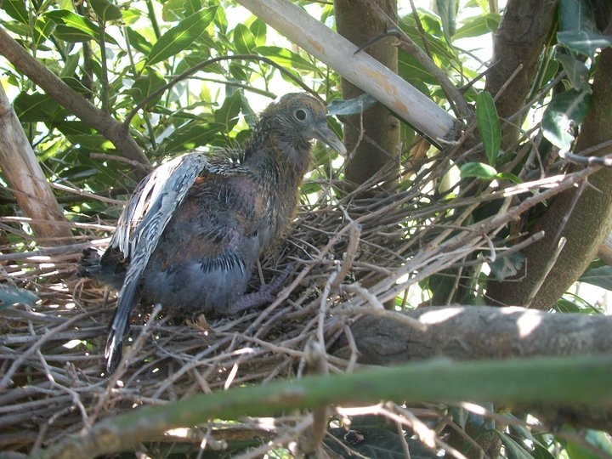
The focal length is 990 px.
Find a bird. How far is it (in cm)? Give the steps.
Location: (208, 220)
Opposite edges: (106, 342), (323, 110)
Apparent span = sqrt((323 - 106)^2 + (342 - 110)^2) = 318 px
Physical span ≈ 18.9 cm
Depth = focal length * physical span / apparent span = 990 * 18.9 / 318 = 58.8 cm
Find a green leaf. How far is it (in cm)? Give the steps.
Location: (75, 27)
Opposite edges: (42, 15), (116, 42)
Apparent span = sqrt((116 - 42)^2 + (42 - 15)^2) = 79 px
Physical span ≈ 5.2 cm
Depth = focal length * physical span / apparent span = 990 * 5.2 / 79 = 65.2 cm
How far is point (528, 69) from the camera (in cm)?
60.0
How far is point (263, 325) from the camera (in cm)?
54.5
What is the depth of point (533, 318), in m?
0.438
